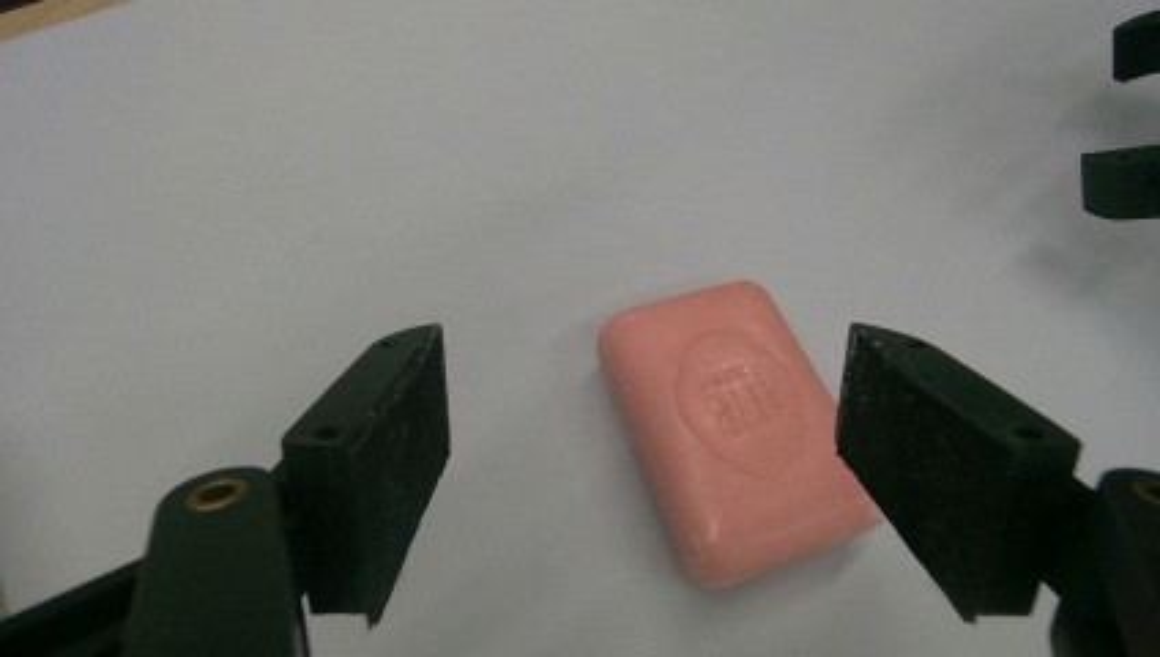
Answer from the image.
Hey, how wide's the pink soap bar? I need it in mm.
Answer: 52
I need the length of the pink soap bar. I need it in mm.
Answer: 74
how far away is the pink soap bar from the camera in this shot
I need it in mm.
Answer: 154
